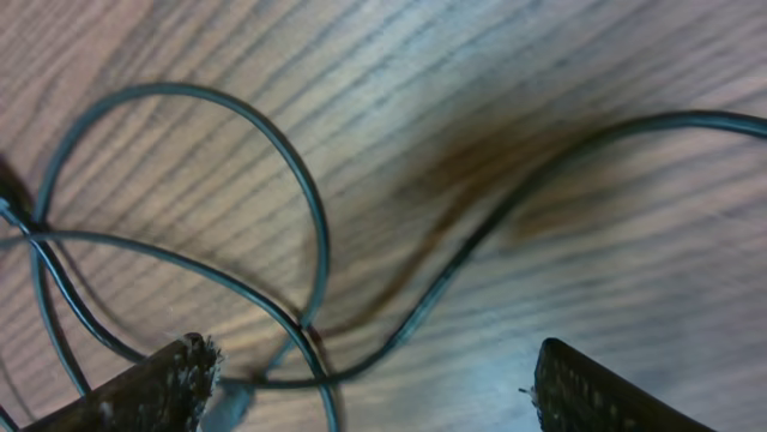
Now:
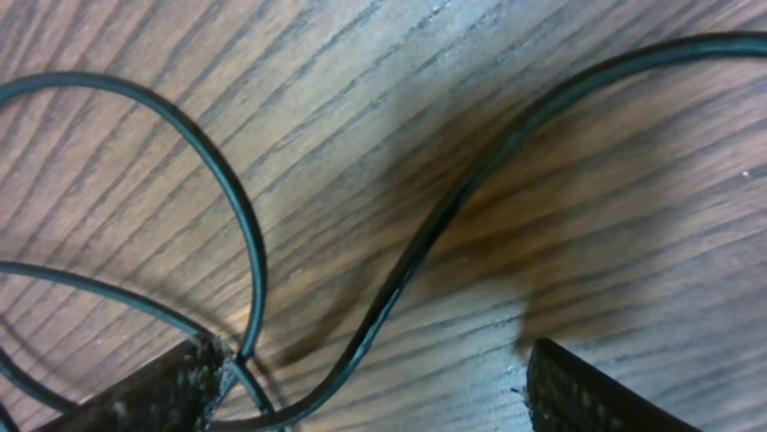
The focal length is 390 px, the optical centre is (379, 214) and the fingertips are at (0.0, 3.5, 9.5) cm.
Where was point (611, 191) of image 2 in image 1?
[619, 217]
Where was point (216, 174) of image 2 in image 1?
[298, 178]
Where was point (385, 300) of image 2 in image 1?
[427, 290]
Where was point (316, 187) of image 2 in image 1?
[381, 196]
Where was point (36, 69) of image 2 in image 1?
[149, 78]
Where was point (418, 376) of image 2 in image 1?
[448, 353]
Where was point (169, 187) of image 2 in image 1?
[253, 185]
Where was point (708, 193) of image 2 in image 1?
[691, 226]
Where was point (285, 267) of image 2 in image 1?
[346, 258]
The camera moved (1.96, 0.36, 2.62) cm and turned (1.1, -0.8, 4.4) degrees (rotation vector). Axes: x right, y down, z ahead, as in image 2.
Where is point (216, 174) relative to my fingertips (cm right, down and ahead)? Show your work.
In image 1: (298, 178)
Lens distortion: small
Without the rotation = (298, 178) rotated by (-1.1, 0.8, -4.4) degrees = (302, 192)
Shift in x = 302 - 216 = 86 px
Pixels from centre = 302 - 379 = -77 px
Depth = (focal length * move right - pixels from centre * move ahead) / shift = (390 * 1.96 - (-77) * 2.62) / 86 = (764.4 - (-201.74)) / 86 = 966.14 / 86 = 11.2 cm
Right of the camera = (x - centre x) * depth / focal length = (216 - 379) * 11.2 / 390 = -4.7 cm
Down from the camera = (y - centre y) * depth / focal length = (174 - 214) * 11.2 / 390 = -1.1 cm
From the fingertips = (right, down, depth) - fingertips = (-4.7, -1.1, 11.2) - (0.0, 3.5, 9.5) = (-4.7, -4.6, 1.7) cm
Between the fingers? no
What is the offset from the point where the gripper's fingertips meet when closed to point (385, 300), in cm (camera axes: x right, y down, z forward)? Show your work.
In image 1: (427, 290)
Lens distortion: small
Without the rotation = (427, 290) rotated by (-1.1, 0.8, -4.4) degrees = (439, 294)
Shift in x = 439 - 385 = 54 px
Pixels from centre = 439 - 379 = 60 px
Depth = (focal length * move right - pixels from centre * move ahead) / shift = (390 * 1.96 - 60 * 2.62) / 54 = (764.4 - 157.2) / 54 = 607.2 / 54 = 11.2 cm
Right of the camera = (x - centre x) * depth / focal length = (385 - 379) * 11.2 / 390 = 0.2 cm
Down from the camera = (y - centre y) * depth / focal length = (300 - 214) * 11.2 / 390 = 2.5 cm
From the fingertips = (right, down, depth) - fingertips = (0.2, 2.5, 11.2) - (0.0, 3.5, 9.5) = (0.2, -1.0, 1.7) cm
Between the fingers? no
